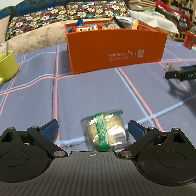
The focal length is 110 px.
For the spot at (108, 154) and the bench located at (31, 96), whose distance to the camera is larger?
the bench located at (31, 96)
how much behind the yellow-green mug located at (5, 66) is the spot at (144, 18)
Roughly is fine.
672 mm
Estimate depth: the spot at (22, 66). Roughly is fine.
317 mm
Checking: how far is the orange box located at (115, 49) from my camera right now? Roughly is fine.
248 mm
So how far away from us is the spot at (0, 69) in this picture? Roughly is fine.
232 mm
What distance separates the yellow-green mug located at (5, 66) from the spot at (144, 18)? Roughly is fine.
1275 mm
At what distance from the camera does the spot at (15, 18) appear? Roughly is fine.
801 mm
